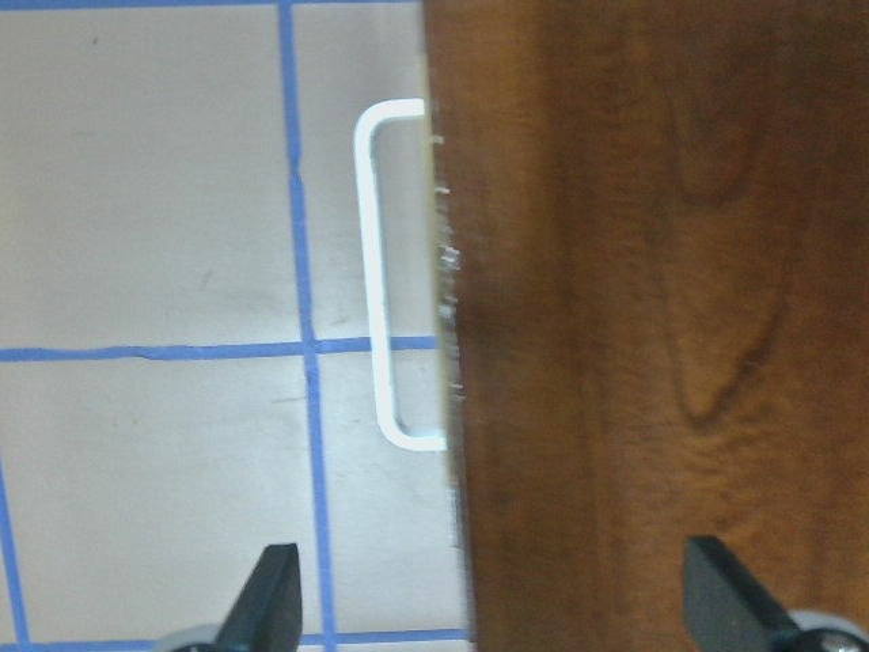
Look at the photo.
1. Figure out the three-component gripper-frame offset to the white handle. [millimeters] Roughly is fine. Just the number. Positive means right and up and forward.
[-43, 177, 299]
